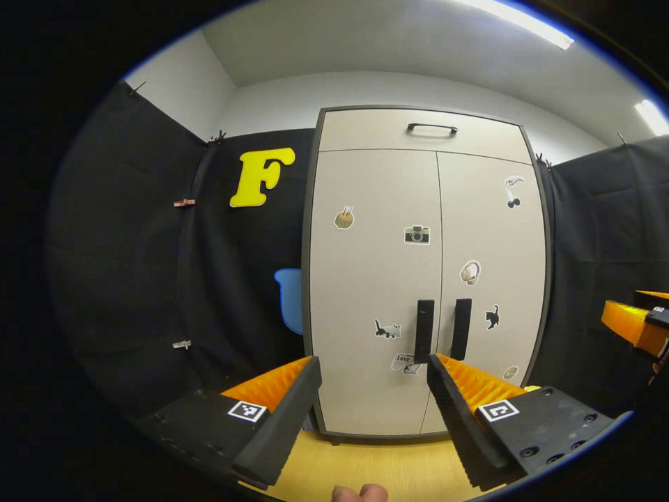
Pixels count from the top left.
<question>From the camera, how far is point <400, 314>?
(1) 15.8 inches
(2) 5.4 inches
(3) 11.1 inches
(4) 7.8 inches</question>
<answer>(1) 15.8 inches</answer>
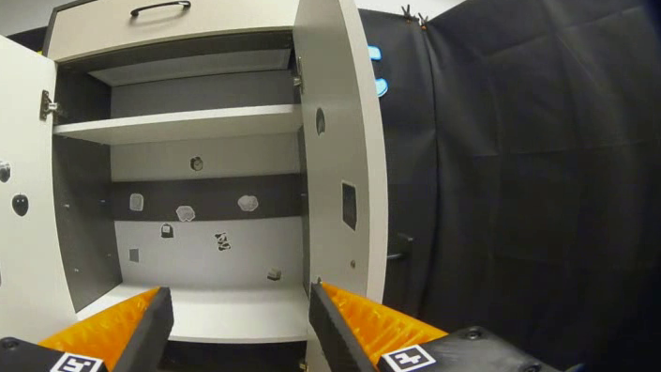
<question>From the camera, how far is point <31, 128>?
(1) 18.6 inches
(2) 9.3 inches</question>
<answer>(2) 9.3 inches</answer>
